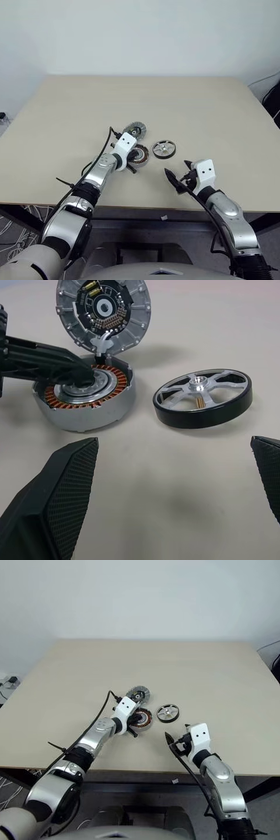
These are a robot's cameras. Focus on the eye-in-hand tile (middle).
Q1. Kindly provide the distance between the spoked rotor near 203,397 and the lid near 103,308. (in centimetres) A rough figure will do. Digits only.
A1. 13

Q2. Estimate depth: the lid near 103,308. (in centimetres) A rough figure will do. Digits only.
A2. 22

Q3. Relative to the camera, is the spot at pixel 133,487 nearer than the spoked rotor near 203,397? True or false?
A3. true

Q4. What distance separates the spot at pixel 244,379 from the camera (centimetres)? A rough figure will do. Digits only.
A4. 18

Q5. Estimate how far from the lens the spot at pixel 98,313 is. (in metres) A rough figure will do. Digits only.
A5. 0.22

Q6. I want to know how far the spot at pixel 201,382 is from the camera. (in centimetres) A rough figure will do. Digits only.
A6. 18

